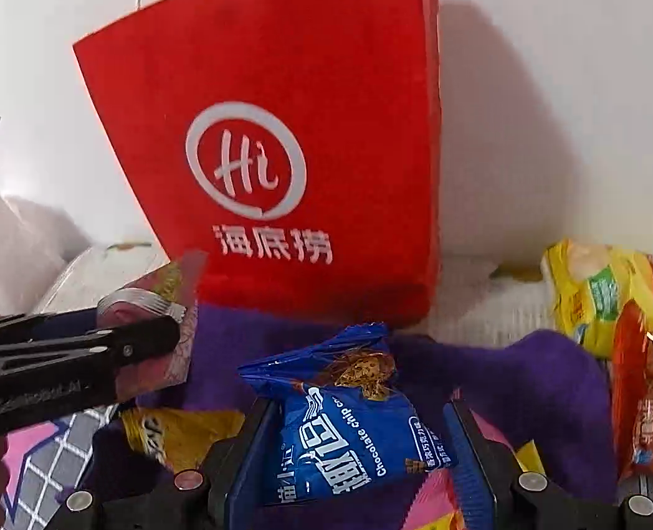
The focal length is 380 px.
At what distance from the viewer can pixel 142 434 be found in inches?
7.98

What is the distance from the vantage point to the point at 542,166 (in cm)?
29.0

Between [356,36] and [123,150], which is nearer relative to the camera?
[356,36]

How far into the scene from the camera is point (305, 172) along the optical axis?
219 millimetres

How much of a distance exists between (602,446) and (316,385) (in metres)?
0.185

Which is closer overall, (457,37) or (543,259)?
(457,37)

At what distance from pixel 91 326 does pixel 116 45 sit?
17.1 cm

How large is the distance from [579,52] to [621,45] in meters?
0.040

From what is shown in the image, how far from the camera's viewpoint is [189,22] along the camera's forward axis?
0.559 ft

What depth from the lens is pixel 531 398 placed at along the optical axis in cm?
21.4

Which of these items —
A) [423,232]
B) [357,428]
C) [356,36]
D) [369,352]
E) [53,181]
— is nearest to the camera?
[357,428]

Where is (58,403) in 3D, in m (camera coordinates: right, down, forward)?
(-0.091, 0.042, 0.099)

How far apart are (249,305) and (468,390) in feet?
0.625

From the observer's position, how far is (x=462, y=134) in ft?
0.974

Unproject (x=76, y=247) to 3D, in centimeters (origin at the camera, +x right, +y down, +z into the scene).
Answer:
(-40.8, -4.0, 53.2)

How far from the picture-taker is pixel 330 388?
107 millimetres

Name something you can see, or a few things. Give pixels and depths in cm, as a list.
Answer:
- red paper carrier bag [279, 166]: 22.2 cm
- blue chocolate-chip cookie packet [347, 434]: 9.2 cm
- white wall [602, 73]: 21.9 cm

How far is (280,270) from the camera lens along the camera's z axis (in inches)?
11.32
